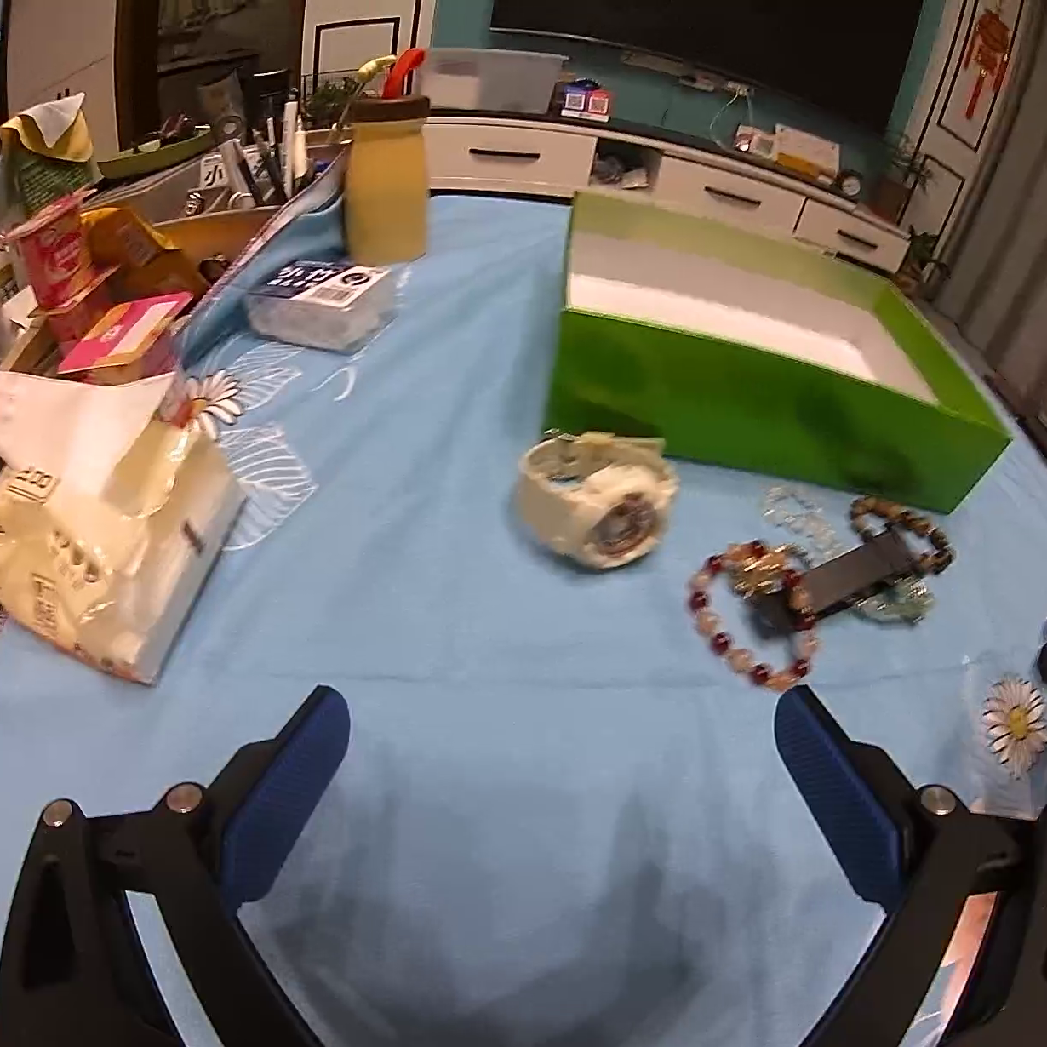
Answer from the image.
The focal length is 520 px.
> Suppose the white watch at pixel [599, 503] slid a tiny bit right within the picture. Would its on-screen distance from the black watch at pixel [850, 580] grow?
No.
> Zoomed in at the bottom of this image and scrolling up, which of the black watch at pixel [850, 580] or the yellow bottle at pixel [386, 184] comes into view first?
The black watch.
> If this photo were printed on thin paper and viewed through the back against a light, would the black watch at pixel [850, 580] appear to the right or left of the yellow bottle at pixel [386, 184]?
Left.
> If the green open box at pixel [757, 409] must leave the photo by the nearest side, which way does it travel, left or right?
Right.
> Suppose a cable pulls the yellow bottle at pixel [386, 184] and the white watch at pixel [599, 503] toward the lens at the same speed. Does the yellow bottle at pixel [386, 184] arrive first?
No.
